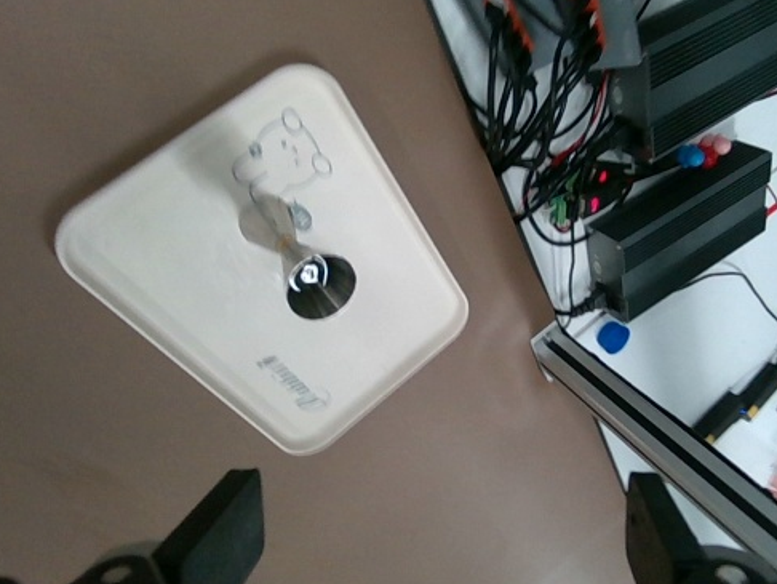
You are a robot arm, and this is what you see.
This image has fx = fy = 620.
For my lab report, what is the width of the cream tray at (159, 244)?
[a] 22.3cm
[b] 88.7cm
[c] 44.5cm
[a] 22.3cm
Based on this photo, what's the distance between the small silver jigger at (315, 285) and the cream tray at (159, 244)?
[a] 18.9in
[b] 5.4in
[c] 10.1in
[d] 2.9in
[b] 5.4in
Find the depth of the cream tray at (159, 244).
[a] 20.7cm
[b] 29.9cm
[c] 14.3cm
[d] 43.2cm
[d] 43.2cm
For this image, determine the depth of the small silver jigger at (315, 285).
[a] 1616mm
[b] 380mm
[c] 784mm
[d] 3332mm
[b] 380mm
